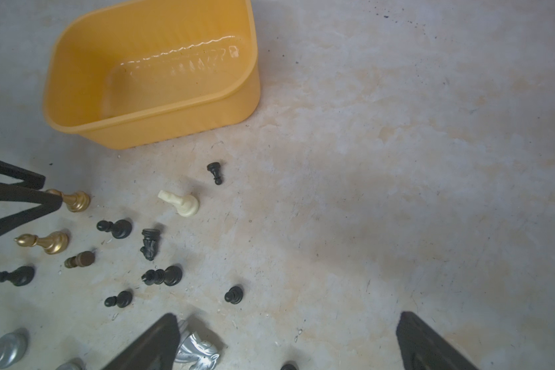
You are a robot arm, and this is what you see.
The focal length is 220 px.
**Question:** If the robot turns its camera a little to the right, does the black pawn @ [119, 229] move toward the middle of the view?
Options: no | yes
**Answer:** no

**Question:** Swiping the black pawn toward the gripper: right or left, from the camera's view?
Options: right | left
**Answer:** right

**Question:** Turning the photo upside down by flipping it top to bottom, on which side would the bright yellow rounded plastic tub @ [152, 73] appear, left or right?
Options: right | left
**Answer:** left

